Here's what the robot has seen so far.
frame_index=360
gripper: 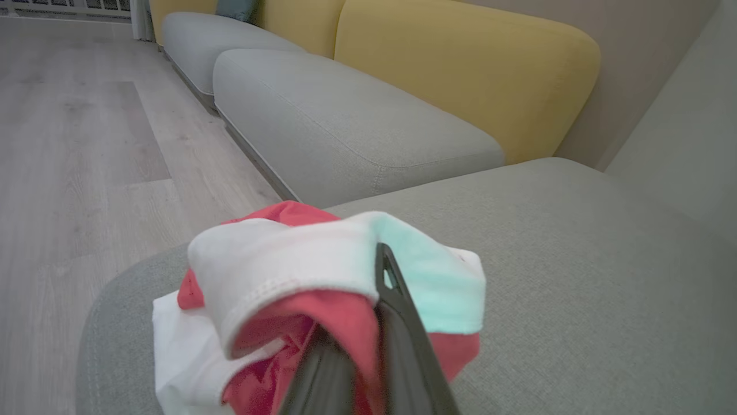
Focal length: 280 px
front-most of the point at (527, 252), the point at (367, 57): The point at (527, 252)
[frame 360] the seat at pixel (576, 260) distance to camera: 377 mm
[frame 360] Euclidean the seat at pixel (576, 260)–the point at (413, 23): 1127 mm
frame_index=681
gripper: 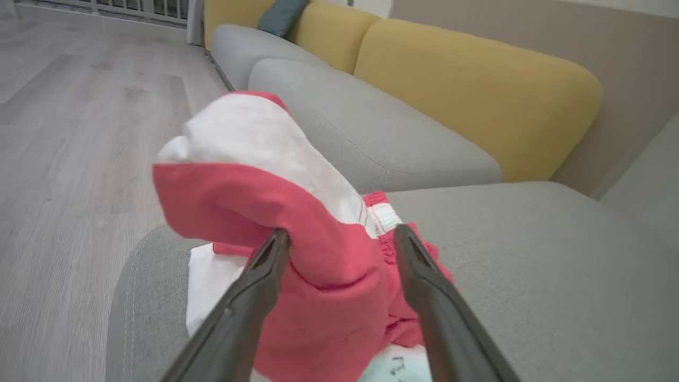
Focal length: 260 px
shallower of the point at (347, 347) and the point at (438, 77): The point at (347, 347)
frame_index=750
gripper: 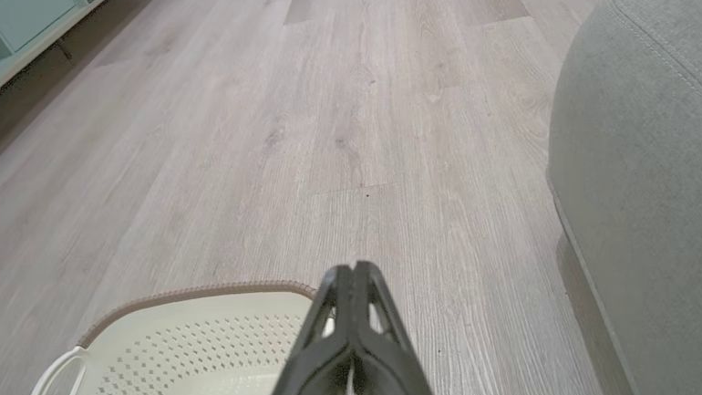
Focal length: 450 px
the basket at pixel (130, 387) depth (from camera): 551 mm
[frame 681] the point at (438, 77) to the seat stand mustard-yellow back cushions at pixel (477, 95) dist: 212 mm
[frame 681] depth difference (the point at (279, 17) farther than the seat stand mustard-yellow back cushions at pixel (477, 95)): 1206 mm
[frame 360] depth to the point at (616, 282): 352 mm
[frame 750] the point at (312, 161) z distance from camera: 954 mm
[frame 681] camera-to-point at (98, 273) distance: 593 mm
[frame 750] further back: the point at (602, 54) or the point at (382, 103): The point at (382, 103)
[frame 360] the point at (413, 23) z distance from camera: 1149 mm
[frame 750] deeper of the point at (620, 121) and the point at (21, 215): The point at (21, 215)
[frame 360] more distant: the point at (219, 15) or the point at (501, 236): The point at (219, 15)
